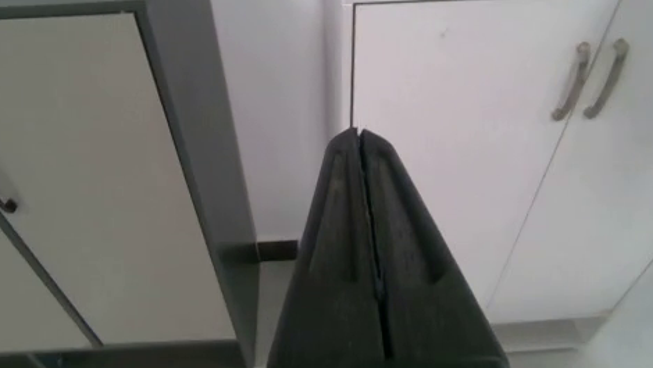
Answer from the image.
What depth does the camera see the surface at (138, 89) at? 0.403 m
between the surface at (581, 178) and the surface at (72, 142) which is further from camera the surface at (581, 178)
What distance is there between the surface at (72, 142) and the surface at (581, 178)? 0.550 m
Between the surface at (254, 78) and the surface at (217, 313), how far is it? 0.360 m
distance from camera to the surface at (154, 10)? 0.374 m
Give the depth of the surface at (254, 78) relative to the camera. 0.692 m
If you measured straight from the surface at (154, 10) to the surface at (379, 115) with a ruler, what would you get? 0.221 m
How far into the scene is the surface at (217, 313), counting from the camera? 0.683 m
